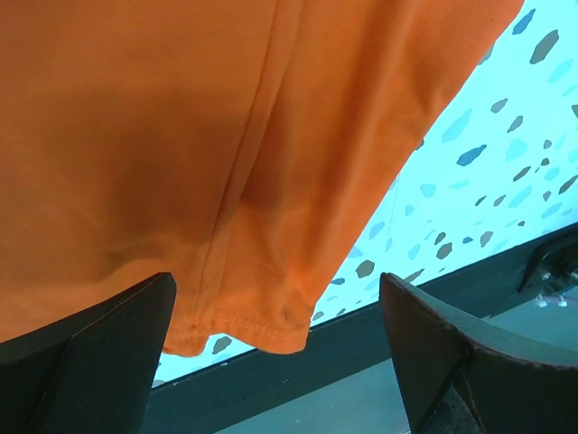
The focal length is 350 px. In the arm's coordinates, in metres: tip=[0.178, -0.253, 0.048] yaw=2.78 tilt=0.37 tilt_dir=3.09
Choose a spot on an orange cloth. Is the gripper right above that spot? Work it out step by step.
Orange cloth: at (218, 144)
Spot straight below the gripper: (257, 235)
Offset right in the picture ≈ -0.012 m
Offset up in the picture ≈ 0.050 m
Picture right, in the arm's axes = (cos(yaw), sin(yaw)) = (cos(2.78), sin(2.78)) = (-0.935, 0.354)
Picture up, in the arm's axes = (-sin(yaw), cos(yaw)) = (-0.354, -0.935)
Move = offset right × picture right + offset up × picture up = -0.012 × (-0.935, 0.354) + 0.050 × (-0.354, -0.935) = (-0.006, -0.051) m
New position = tip + move = (0.178, -0.253) + (-0.006, -0.051) = (0.172, -0.304) m
Distance to move = √((-0.006)² + (-0.051)²) = 0.051 m
Lined up (within 0.02 m)? 0.051 ≥ 0.02, so no
